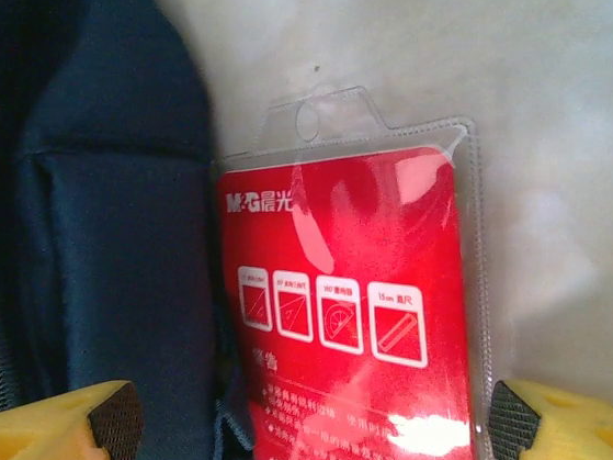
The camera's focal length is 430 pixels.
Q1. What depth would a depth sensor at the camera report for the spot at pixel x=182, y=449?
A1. Approximately 114 mm.

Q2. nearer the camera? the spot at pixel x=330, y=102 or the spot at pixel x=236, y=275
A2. The spot at pixel x=330, y=102.

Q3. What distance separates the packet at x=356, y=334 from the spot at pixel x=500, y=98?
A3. Approximately 61 mm.

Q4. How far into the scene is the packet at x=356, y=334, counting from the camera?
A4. Approximately 105 mm.

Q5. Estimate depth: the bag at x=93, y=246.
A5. Approximately 101 mm.

